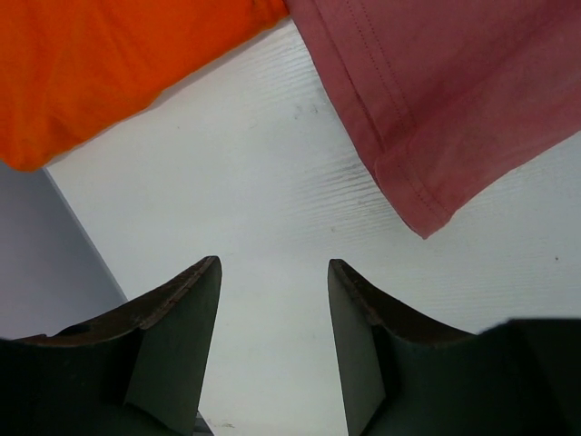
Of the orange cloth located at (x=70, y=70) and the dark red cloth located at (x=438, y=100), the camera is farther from the orange cloth.
